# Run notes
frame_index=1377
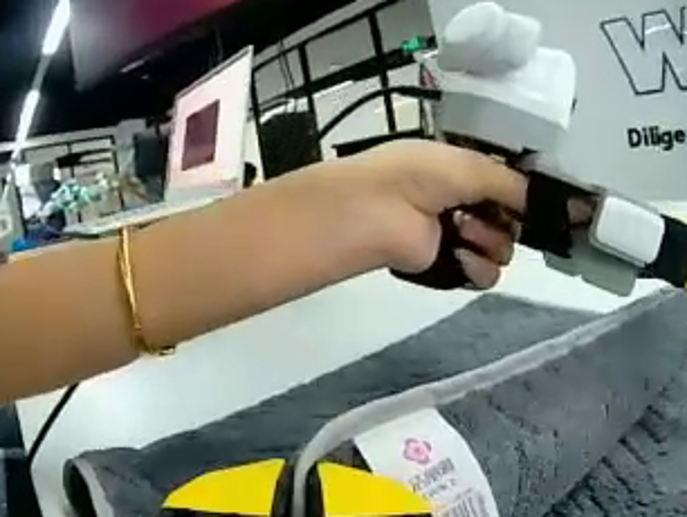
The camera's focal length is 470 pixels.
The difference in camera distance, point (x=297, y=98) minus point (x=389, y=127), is 78.6 centimetres.
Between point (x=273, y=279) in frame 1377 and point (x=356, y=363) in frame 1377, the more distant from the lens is point (x=356, y=363) in frame 1377.
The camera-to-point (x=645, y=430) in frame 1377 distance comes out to 17.5 centimetres.
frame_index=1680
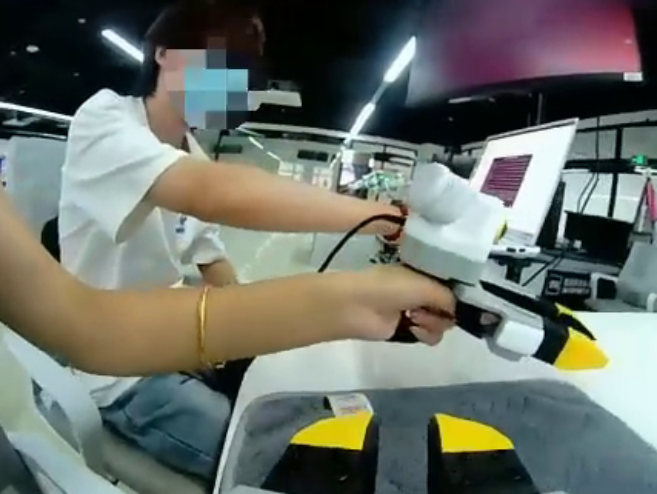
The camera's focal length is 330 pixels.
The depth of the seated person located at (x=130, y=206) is 36.5 centimetres.
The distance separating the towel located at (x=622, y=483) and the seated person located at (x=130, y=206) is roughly 58.2 centimetres.
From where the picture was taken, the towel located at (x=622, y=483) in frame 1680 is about 11.2 centimetres away.
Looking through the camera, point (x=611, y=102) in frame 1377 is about 237.7 centimetres away.
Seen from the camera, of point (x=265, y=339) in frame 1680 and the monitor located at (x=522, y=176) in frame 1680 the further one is the monitor located at (x=522, y=176) in frame 1680.
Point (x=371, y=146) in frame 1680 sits 551.0 centimetres from the camera.
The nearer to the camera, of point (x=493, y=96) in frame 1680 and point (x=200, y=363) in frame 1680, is point (x=200, y=363) in frame 1680.
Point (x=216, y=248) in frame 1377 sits 20.3 centimetres from the camera.
